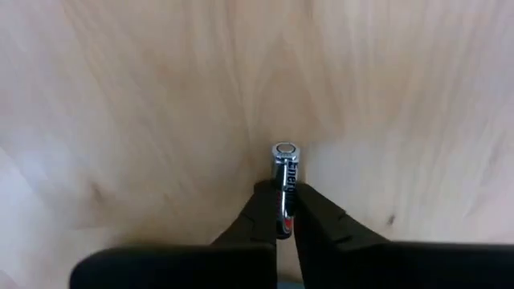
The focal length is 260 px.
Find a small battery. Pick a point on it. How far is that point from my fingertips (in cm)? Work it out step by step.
Where the fingertips would meet: at (284, 189), depth ≈ 10.9 cm
Small battery: at (284, 151), depth ≈ 8.9 cm
Ahead = object depth − fingertip depth = 8.9 − 10.9 = -2.0 cm
Right of the fingertips ≈ -0.2 cm
Down from the fingertips ≈ -1.6 cm
Straight-line distance = √(ahead² + right² + down²) = √((-2.0)² + (-0.2)² + (-1.6)²) = 2.6 cm
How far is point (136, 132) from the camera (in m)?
0.088
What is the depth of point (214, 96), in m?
0.082
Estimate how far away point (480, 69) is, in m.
0.078
